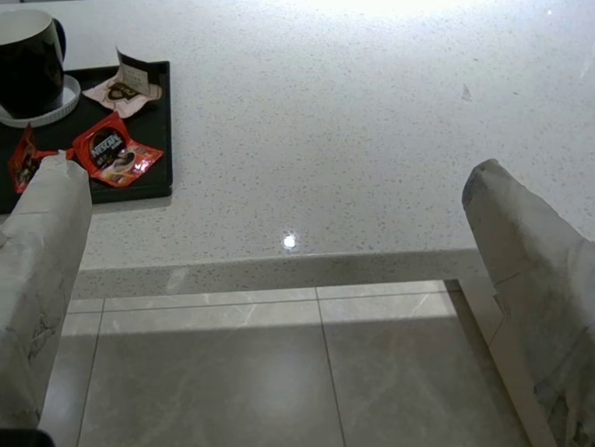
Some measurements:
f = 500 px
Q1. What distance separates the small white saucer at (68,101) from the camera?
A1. About 0.528 meters

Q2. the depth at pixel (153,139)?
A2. About 0.502 meters

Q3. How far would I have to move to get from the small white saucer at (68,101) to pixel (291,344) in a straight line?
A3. About 0.944 meters

